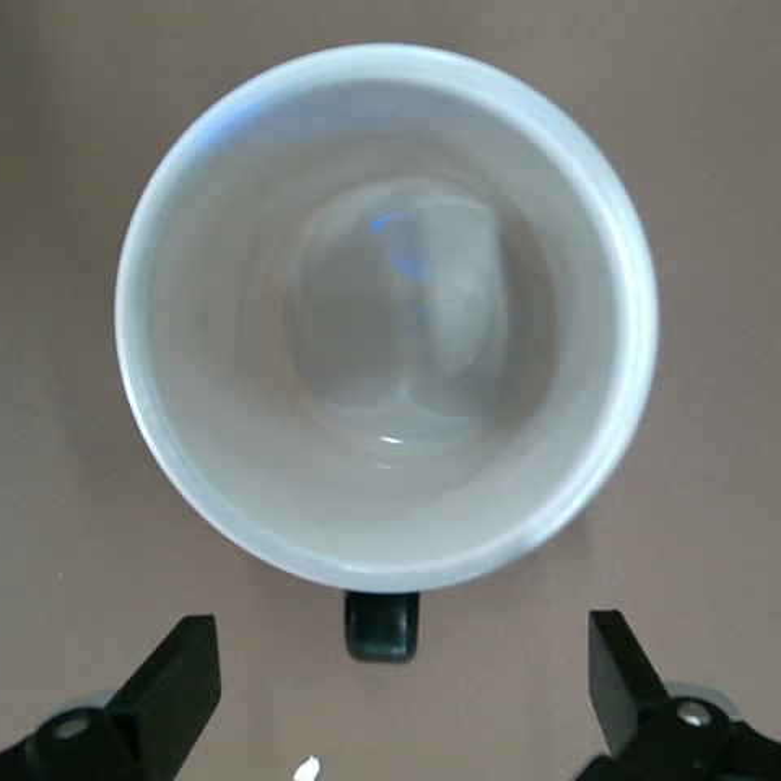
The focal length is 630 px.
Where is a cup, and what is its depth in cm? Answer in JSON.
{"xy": [386, 285], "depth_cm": 19.1}
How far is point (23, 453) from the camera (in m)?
0.197
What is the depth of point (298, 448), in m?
0.159
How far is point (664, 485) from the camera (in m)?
0.201
